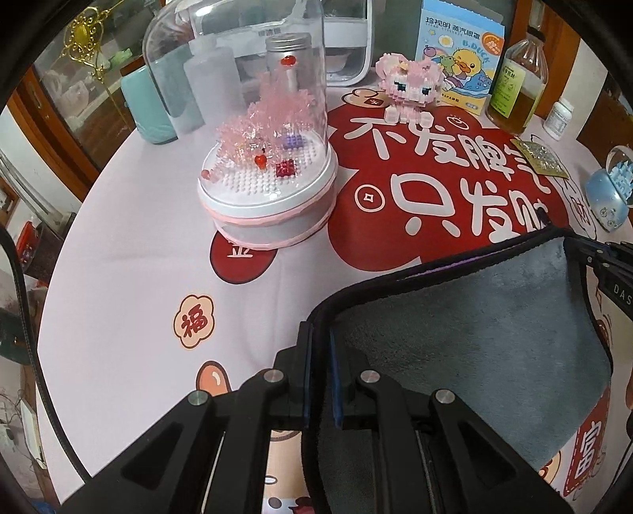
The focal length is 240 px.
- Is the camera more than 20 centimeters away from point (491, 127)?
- Yep.
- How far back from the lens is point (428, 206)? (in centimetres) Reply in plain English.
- The camera sees point (428, 206) at a depth of 18.7 centimeters.
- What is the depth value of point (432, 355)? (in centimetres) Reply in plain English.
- The camera sees point (432, 355) at a depth of 12.7 centimeters.
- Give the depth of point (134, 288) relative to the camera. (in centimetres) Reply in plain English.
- The camera sees point (134, 288) at a depth of 17.1 centimeters.
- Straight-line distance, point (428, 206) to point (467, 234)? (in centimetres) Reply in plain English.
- The distance from point (428, 206) to point (467, 234) is 4.2 centimeters.
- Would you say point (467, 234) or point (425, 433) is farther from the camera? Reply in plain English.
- Given point (467, 234) and point (425, 433), the farther one from the lens is point (467, 234).
